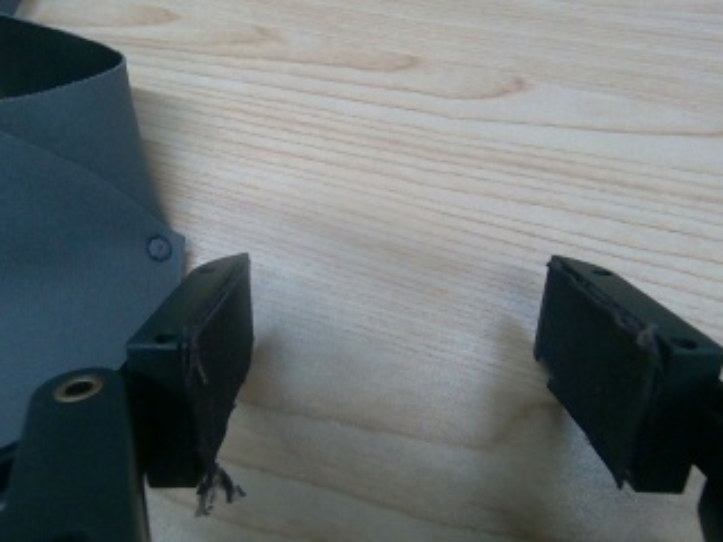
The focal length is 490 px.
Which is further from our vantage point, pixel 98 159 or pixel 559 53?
pixel 559 53

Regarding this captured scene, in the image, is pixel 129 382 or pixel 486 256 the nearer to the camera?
pixel 129 382

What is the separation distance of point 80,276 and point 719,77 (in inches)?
7.27

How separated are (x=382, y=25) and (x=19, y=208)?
0.124 m

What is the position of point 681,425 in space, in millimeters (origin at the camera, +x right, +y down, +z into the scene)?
(42, 21, 66)

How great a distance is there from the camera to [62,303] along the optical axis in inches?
3.66

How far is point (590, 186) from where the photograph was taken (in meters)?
0.131

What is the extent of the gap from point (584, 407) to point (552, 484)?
2.5cm

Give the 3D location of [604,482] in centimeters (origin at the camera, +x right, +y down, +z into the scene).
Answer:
(4.7, 4.1, 9.6)

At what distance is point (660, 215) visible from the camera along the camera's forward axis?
0.127 m

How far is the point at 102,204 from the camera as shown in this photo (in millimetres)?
100

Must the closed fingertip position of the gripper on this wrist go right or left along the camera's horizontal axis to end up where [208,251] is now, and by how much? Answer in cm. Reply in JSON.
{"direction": "left", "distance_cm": 4.3}

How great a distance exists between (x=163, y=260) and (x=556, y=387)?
0.089 meters

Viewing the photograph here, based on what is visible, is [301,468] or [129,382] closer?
[129,382]

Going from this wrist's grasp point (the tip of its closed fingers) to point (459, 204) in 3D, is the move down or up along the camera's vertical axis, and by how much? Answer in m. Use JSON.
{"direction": "up", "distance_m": 0.024}

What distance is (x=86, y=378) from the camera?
0.063 metres

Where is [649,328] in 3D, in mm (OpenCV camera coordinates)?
(39, 8, 67)

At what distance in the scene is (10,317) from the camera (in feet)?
0.282

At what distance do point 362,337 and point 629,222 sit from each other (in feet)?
0.244

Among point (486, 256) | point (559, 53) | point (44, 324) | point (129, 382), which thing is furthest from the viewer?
point (559, 53)

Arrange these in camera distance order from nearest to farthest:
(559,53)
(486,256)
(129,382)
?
1. (129,382)
2. (486,256)
3. (559,53)

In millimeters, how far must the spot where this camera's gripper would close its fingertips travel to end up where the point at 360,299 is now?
6

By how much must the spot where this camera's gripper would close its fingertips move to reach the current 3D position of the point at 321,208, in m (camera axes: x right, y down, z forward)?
(-0.016, -0.022, 0.013)

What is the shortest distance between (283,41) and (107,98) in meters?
0.071

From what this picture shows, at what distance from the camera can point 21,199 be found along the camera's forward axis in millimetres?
86

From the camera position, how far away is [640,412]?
2.63 inches

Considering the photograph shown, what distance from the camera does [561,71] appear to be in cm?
15.2
